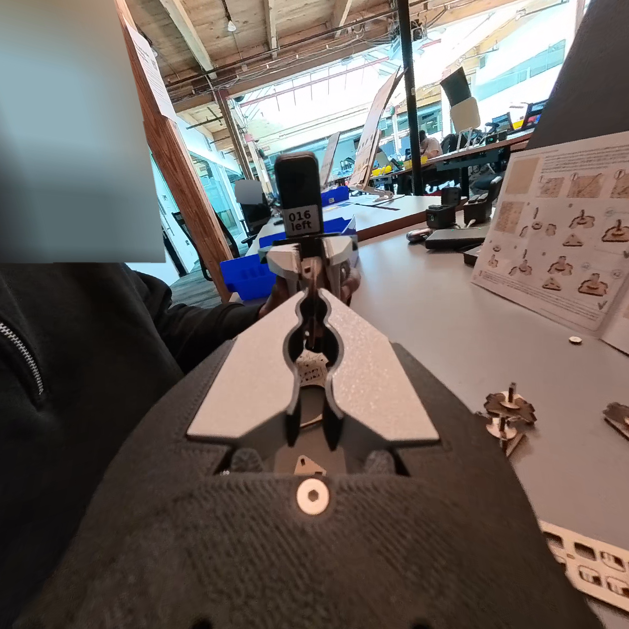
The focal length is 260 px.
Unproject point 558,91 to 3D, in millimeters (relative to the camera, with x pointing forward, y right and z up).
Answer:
(312, 288, 264)

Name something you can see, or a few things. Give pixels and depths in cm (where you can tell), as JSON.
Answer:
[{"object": "small wooden assembly", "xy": [507, 411]}, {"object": "instruction sheet", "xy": [561, 231], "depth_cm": 27.2}]

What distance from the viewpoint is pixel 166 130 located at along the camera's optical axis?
1.601 m

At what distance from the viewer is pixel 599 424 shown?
0.181 m

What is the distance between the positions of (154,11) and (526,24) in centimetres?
582.0

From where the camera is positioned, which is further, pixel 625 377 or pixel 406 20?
pixel 406 20

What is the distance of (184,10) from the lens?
3.482 m

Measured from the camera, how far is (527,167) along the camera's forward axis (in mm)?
310

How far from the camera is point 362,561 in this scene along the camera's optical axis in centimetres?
4.2

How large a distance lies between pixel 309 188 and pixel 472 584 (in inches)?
11.43

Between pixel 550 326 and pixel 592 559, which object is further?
pixel 550 326

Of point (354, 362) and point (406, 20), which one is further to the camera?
point (406, 20)

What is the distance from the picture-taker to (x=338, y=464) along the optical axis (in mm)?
207

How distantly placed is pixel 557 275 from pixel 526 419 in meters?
0.175

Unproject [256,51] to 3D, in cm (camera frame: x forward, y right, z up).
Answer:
(473.8, -103.8, 471.4)

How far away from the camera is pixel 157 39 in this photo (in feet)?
12.243

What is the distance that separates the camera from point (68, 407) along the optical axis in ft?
0.664

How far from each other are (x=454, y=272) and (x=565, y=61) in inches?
10.63
